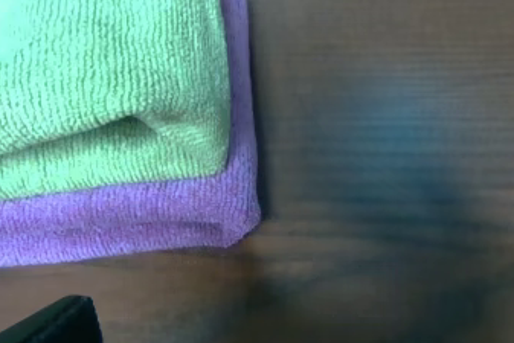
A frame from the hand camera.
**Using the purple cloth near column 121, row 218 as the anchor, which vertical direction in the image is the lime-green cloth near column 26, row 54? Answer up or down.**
Up.

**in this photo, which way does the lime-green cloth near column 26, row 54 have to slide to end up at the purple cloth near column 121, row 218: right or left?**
Right.

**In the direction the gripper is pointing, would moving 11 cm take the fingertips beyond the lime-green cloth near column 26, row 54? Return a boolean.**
True

